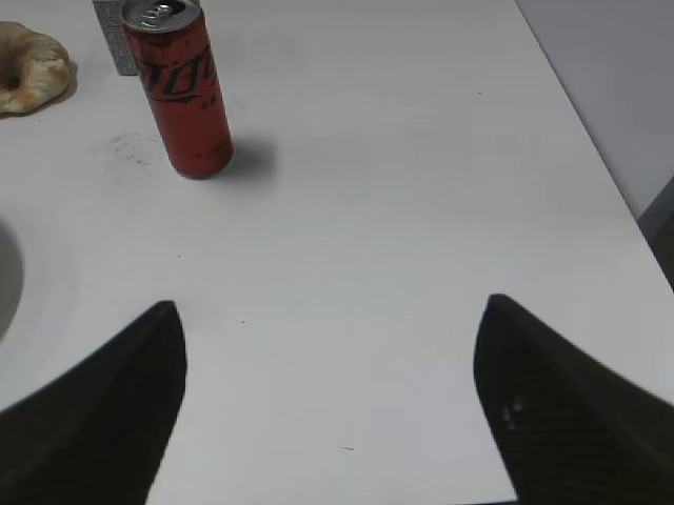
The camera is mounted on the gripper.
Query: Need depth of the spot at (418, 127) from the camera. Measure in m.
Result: 0.470 m
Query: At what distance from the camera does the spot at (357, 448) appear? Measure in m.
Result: 0.302 m
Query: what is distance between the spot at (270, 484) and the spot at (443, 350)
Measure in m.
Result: 0.133 m
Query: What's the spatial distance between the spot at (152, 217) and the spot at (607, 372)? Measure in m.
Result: 0.374 m
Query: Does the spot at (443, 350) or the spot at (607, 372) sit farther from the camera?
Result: the spot at (443, 350)
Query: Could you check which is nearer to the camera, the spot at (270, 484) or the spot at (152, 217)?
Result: the spot at (270, 484)
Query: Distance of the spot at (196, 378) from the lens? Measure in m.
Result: 0.327 m
